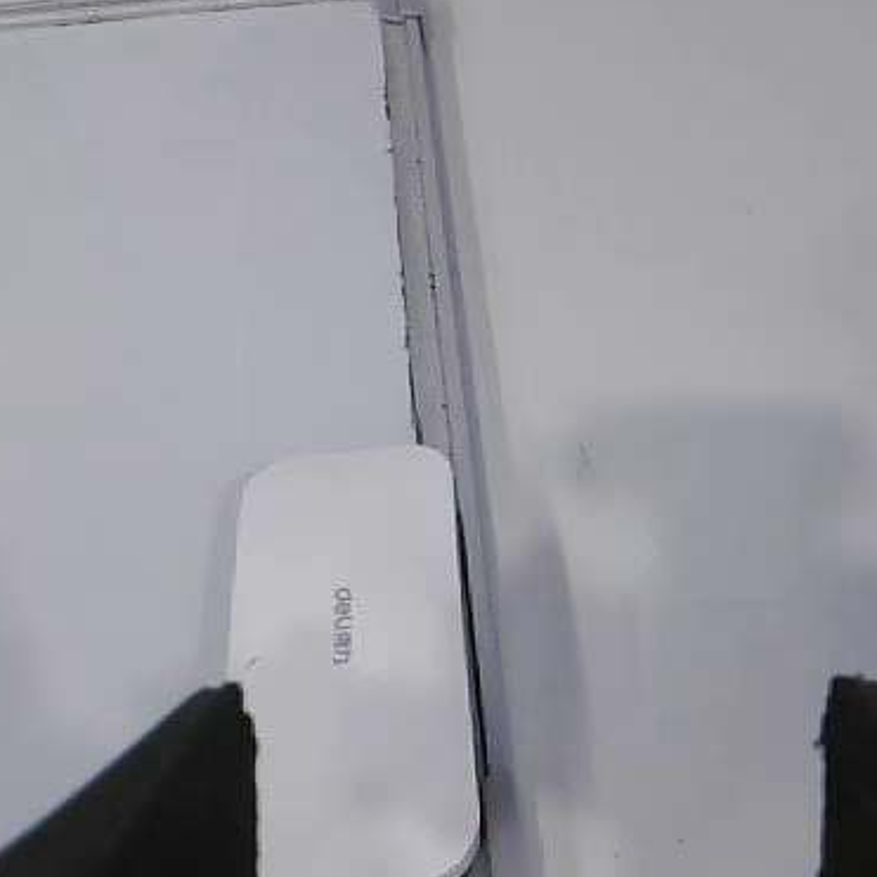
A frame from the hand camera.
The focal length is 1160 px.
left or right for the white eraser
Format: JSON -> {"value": "left"}
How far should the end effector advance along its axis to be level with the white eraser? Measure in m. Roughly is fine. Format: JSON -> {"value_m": 0.15}
